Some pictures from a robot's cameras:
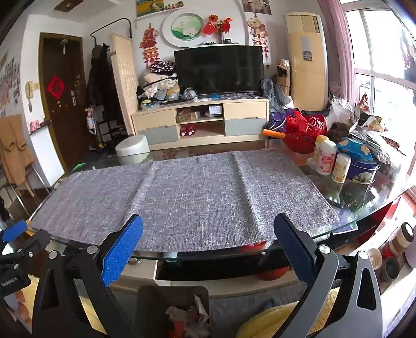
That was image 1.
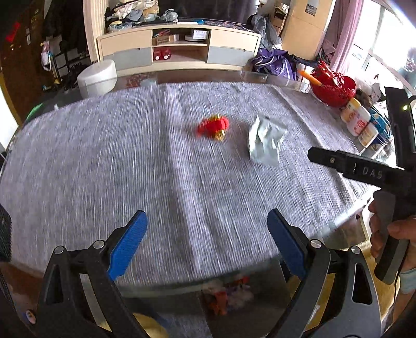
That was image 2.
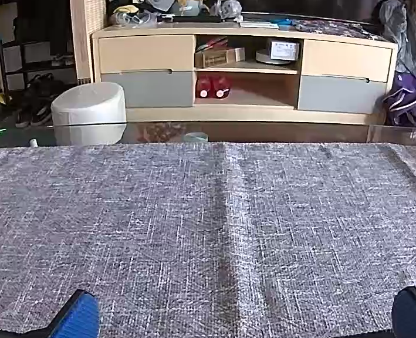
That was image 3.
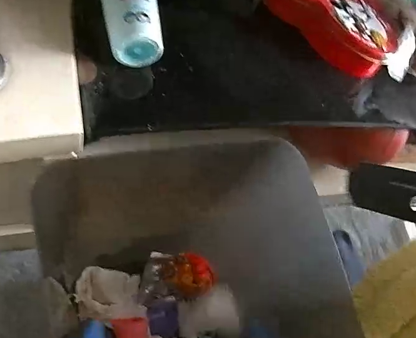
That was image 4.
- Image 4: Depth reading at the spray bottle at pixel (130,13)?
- ~0.277 meters
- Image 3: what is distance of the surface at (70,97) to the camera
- ~1.448 meters
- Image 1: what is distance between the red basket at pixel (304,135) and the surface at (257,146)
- ~0.207 meters
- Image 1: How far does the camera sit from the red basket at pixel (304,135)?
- ~0.489 meters
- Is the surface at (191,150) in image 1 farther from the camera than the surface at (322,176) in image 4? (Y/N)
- Y
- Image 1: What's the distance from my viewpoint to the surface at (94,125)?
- ~1.857 meters
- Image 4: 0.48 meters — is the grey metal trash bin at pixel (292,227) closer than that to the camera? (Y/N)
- Y
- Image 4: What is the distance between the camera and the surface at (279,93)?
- ~0.340 meters
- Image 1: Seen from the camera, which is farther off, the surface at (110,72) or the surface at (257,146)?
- the surface at (110,72)
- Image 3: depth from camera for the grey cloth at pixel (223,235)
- ~0.406 meters
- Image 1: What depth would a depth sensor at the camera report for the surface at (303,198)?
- ~0.354 meters
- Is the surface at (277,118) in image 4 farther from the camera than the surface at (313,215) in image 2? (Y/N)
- Y
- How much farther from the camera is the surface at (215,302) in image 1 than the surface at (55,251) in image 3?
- 0.062 meters
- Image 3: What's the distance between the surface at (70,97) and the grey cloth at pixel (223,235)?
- ~1.264 meters
